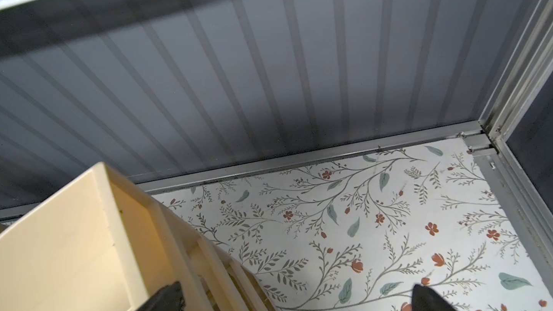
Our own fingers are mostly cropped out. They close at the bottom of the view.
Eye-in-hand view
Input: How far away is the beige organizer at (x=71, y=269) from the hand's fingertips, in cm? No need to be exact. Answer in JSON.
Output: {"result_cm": 17}
